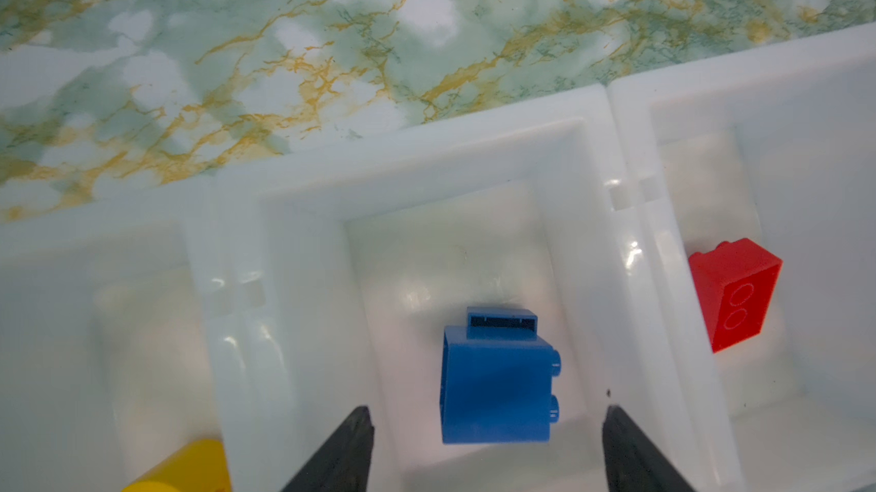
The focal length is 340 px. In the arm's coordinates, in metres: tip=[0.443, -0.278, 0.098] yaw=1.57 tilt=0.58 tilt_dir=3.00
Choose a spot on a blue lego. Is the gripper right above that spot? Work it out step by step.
Blue lego: pixel (500, 367)
Going straight down, the gripper lands at: (474, 392)
Offset right in the picture ~ 0.010 m
Offset up in the picture ~ 0.007 m
Picture right, in the arm's axes = (cos(yaw), sin(yaw)) = (cos(1.57), sin(1.57)) = (0.001, 1.000)
Picture up, in the arm's axes = (-sin(yaw), cos(yaw)) = (-1.000, 0.001)
Move = offset right * picture right + offset up * picture up = 0.010 * (0.001, 1.000) + 0.007 * (-1.000, 0.001) = (-0.007, 0.010) m
Goal = tip + move = (0.443, -0.278) + (-0.007, 0.010) = (0.436, -0.268) m
Length of the move = sqrt((-0.007)**2 + 0.010**2) = 0.012 m
Lined up (within 0.02 m)? 0.012 < 0.02, so yes
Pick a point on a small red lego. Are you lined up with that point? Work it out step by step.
Small red lego: pixel (736, 273)
Going straight down, the gripper lands at: (474, 392)
Offset right in the picture ~ 0.120 m
Offset up in the picture ~ 0.037 m
Picture right, in the arm's axes = (cos(yaw), sin(yaw)) = (cos(1.57), sin(1.57)) = (0.001, 1.000)
Picture up, in the arm's axes = (-sin(yaw), cos(yaw)) = (-1.000, 0.001)
Move = offset right * picture right + offset up * picture up = 0.120 * (0.001, 1.000) + 0.037 * (-1.000, 0.001) = (-0.037, 0.120) m
Goal = tip + move = (0.443, -0.278) + (-0.037, 0.120) = (0.406, -0.158) m
Length of the move = sqrt((-0.037)**2 + 0.120**2) = 0.126 m
Lined up (within 0.02 m)? 0.126 >= 0.02, so no
